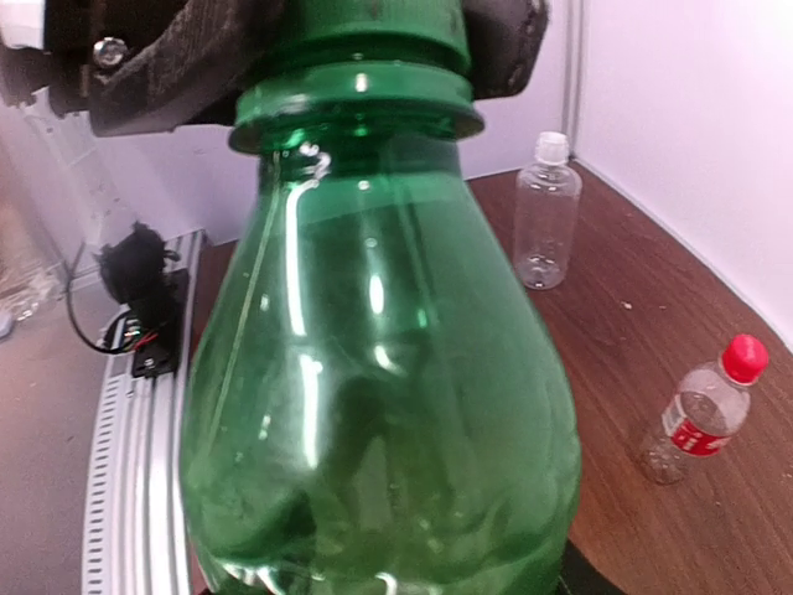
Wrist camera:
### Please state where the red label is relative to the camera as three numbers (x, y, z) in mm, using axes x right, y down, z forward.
(214, 108, 247)

